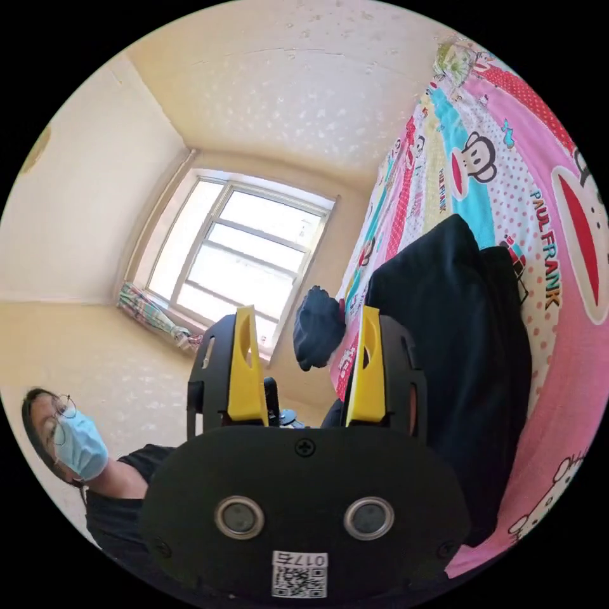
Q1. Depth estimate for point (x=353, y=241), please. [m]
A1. 1.77m

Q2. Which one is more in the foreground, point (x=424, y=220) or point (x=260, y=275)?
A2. point (x=424, y=220)

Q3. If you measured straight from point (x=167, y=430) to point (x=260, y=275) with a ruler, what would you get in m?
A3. 1.70m

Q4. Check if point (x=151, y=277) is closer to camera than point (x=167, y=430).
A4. nope

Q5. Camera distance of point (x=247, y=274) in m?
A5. 1.97m

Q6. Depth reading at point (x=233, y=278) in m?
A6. 1.97m

